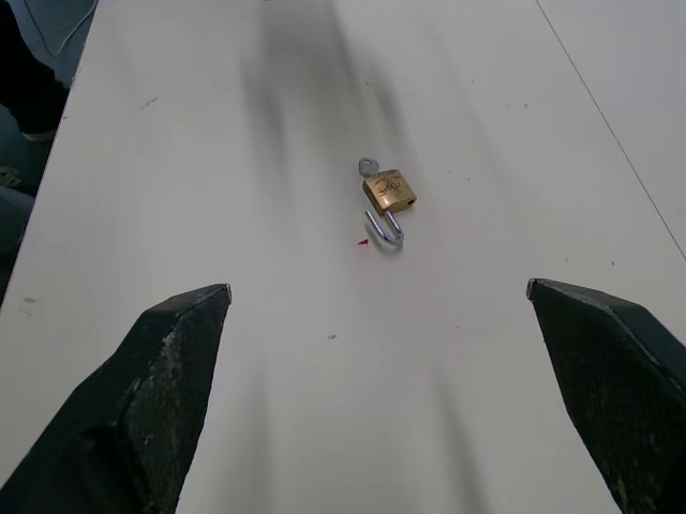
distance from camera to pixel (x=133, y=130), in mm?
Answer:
Approximately 283 mm.
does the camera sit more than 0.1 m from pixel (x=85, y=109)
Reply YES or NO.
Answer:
YES.
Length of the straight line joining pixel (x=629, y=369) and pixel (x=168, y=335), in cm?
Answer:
Approximately 7.5 cm.
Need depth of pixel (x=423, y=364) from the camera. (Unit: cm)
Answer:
Approximately 21.9 cm.
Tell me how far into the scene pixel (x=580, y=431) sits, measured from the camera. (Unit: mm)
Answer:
Approximately 82 mm.
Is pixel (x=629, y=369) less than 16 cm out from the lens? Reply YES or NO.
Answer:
YES.
